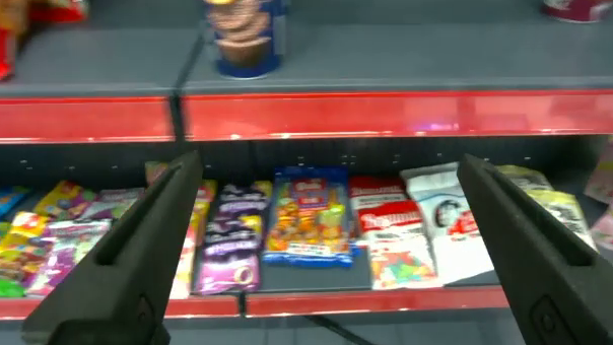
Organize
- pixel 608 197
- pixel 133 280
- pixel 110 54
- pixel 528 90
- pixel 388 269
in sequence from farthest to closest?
pixel 608 197 → pixel 388 269 → pixel 110 54 → pixel 528 90 → pixel 133 280

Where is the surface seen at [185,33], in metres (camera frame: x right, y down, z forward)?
(-0.138, -0.156, 0.378)

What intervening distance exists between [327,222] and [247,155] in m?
0.232

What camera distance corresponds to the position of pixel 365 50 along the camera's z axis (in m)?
0.344

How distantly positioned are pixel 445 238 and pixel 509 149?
0.982 feet

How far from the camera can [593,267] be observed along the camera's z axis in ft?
0.251

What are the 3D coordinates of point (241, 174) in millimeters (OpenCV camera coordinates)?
(-148, 5, 750)

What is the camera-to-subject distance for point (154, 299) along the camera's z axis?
8.5 cm

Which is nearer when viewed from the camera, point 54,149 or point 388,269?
point 388,269

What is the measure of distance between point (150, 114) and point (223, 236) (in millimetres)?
392

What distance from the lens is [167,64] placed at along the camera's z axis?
0.326 metres

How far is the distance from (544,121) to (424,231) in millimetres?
376

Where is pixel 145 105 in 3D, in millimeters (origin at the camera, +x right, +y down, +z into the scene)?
(-141, -59, 292)

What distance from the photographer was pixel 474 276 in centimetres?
60.6

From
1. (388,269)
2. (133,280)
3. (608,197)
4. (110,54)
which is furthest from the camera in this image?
(608,197)

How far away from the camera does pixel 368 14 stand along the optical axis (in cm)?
41.6

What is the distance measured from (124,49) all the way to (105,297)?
357mm

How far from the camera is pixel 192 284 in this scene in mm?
590

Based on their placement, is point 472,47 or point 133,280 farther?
point 472,47

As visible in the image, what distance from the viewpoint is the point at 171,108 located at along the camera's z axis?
0.294 m

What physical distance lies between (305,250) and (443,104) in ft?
1.284

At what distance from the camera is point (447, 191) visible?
68.1cm

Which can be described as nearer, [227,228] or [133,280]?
[133,280]
